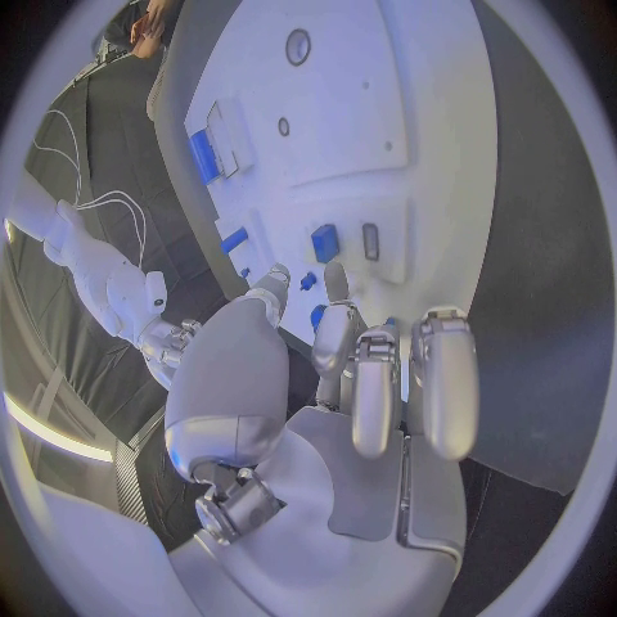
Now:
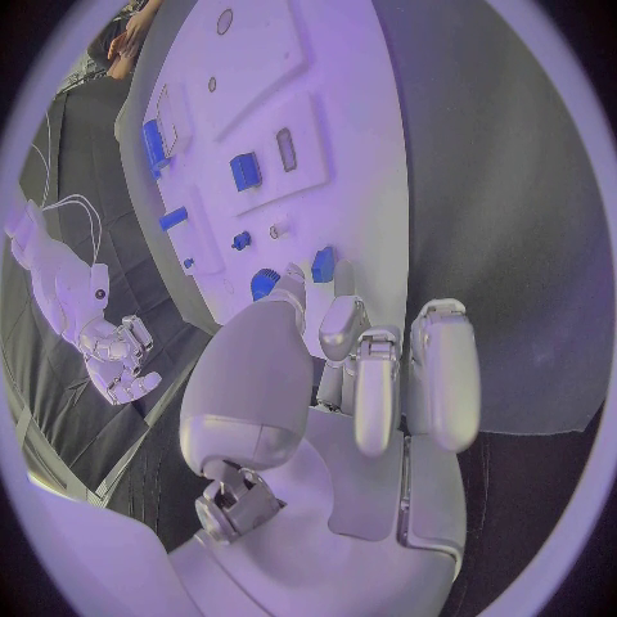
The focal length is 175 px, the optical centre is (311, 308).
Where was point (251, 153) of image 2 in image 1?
[331, 225]
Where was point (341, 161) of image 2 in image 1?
[419, 269]
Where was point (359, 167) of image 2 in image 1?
[433, 281]
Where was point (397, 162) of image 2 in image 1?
[465, 291]
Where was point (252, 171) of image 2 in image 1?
[331, 242]
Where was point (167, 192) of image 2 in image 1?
[220, 201]
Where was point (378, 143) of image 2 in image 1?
[454, 271]
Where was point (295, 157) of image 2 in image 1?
[378, 252]
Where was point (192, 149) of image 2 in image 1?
[254, 178]
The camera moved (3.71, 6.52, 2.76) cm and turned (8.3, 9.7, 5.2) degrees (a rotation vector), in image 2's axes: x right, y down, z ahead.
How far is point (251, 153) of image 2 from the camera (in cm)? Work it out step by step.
Same point in image 1: (331, 225)
Lens distortion: too large to triangulate
Estimated depth ≈ 11.2 cm
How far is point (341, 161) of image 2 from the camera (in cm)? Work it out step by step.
Same point in image 1: (419, 269)
Lens distortion: too large to triangulate
Estimated depth ≈ 9.8 cm
